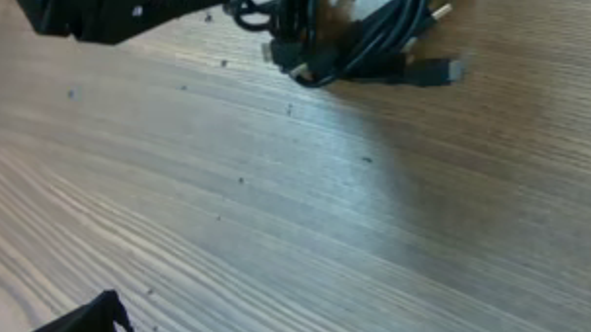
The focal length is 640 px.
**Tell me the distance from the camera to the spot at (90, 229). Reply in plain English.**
Looking through the camera, the spot at (90, 229) is about 0.554 m away.

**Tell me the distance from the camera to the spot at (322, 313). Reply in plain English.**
Looking through the camera, the spot at (322, 313) is about 0.395 m away.

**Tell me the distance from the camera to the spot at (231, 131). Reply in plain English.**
Looking through the camera, the spot at (231, 131) is about 0.465 m away.

